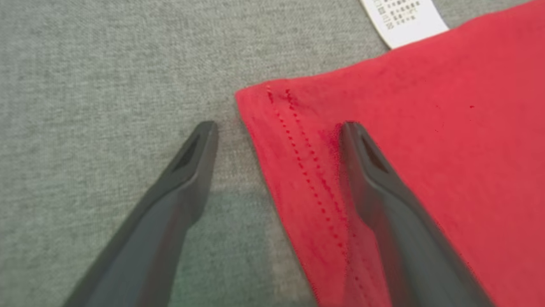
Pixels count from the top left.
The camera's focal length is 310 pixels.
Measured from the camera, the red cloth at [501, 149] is 10.7 cm away.
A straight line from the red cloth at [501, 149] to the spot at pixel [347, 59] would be 6.2 cm long.
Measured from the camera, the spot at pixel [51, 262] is 8.9 cm away.
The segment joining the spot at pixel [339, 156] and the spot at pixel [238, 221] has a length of 3.7 cm.
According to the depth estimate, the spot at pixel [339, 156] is 10.1 cm from the camera.
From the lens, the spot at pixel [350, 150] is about 9.4 cm away.
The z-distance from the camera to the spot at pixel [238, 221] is 9.6 cm.
